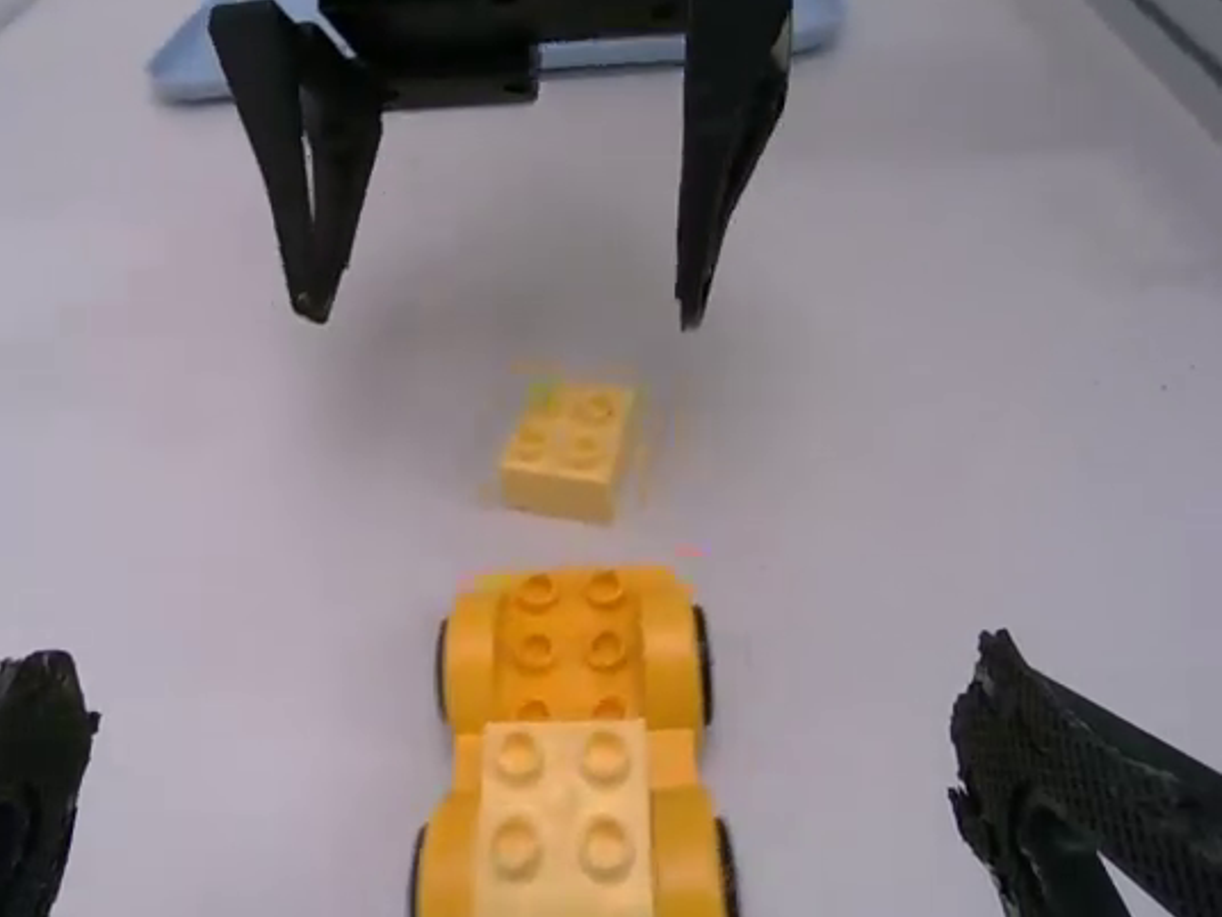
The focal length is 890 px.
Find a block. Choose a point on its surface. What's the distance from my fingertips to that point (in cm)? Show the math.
Where the fingertips would meet: at (516, 705), depth ≈ 9.5 cm
Block: at (566, 854), depth ≈ 15.6 cm
Forward = object depth - fingertip depth = 15.6 - 9.5 = 6.1 cm
Right of the fingertips ≈ 0.9 cm
Down from the fingertips ≈ 4.9 cm
Straight-line distance = √(forward² + right² + down²) = √(6.1² + 0.9² + 4.9²) = 7.9 cm
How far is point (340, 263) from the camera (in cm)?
24.6
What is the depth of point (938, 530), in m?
0.236
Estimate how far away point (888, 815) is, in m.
0.189
